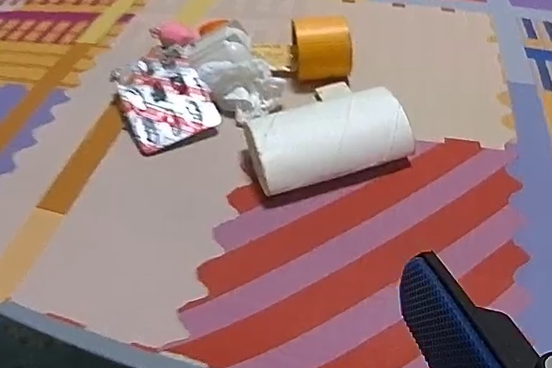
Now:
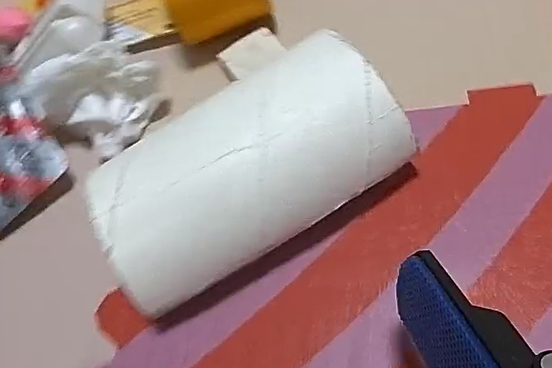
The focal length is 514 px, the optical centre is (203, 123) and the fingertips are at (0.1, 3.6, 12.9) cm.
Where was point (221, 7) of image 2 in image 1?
[326, 65]
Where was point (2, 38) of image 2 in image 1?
[172, 41]
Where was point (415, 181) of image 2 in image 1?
[408, 169]
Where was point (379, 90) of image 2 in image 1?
[402, 117]
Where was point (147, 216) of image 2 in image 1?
[284, 143]
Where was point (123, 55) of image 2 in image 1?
[268, 71]
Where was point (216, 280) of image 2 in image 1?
[305, 187]
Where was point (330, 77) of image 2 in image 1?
[382, 106]
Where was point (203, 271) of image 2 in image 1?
[303, 177]
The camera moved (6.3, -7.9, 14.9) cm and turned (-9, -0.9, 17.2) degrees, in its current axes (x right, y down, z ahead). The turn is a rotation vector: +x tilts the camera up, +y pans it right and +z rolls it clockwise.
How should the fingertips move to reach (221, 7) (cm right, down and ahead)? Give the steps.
In image 1: (326, 65)
Lens distortion: small
With the camera's turn undone = (326, 65) rotated by (9, 0.9, -17.2) degrees = (303, -55)
Shift in x = 303 - 221 = 82 px
Pixels from centre = 303 - 203 = 100 px
Depth = (focal length × move right - pixels from centre × move ahead) / shift = (514 × 6.3 - 100 × 14.9) / 82 = (3238.2 - 1490) / 82 = 1748.2 / 82 = 21.3 cm
Right of the camera = (x - centre x) × depth / focal length = (221 - 203) × 21.3 / 514 = 0.7 cm
Down from the camera = (y - centre y) × depth / focal length = (7 - 123) × 21.3 / 514 = -4.8 cm
Offset = (right, down, depth) - fingertips = (0.7, -4.8, 21.3) - (0.1, 3.6, 12.9) = (0.6, -8.4, 8.4) cm
Is that point where the fingertips would close? no
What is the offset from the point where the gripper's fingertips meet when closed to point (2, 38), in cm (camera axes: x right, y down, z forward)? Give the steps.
In image 1: (172, 41)
Lens distortion: too large to triangulate
Depth ≈ 27.1 cm
Right of the camera ≈ -11.3 cm
Down from the camera ≈ -4.8 cm
Offset = (right, down, depth) - fingertips = (-11.3, -4.8, 27.1) - (0.1, 3.6, 12.9) = (-11.4, -8.4, 14.2) cm
Is that point where the fingertips would close? no
